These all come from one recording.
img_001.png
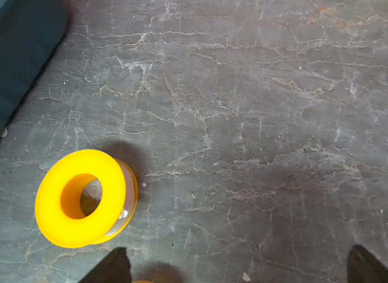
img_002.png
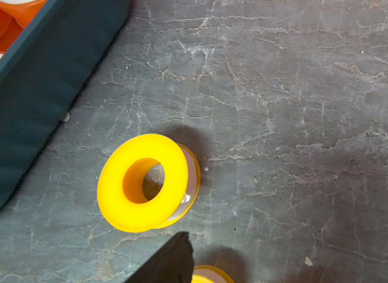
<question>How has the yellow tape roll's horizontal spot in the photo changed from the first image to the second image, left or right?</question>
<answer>right</answer>
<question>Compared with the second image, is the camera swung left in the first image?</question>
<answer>no</answer>
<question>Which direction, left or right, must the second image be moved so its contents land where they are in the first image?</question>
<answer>left</answer>
